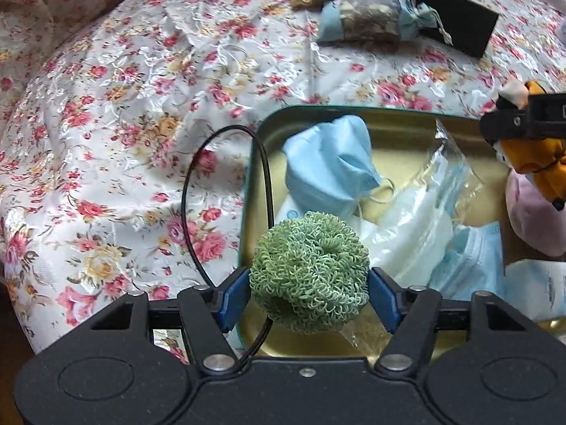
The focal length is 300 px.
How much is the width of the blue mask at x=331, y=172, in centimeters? 6.2
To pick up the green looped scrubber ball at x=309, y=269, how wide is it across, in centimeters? 5.2
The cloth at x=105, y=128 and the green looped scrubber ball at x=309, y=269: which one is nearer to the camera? green looped scrubber ball
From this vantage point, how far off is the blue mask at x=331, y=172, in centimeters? 19.9
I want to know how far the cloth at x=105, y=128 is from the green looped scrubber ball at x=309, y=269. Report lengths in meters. 0.276
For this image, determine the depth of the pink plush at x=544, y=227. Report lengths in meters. 0.192
